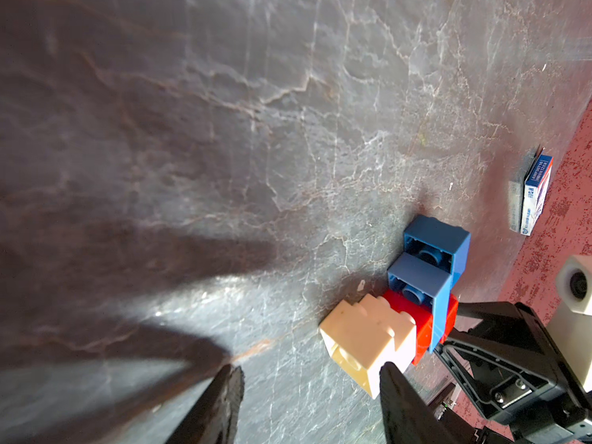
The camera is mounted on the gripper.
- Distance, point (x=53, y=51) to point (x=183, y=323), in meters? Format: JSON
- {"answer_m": 0.067}
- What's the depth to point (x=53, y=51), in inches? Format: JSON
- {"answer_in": 2.0}
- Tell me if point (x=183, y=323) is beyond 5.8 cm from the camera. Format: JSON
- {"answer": true}
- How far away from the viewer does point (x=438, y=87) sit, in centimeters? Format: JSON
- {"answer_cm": 13.6}
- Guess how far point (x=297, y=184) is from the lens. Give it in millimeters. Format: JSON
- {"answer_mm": 96}
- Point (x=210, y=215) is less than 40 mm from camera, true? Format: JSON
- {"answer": false}
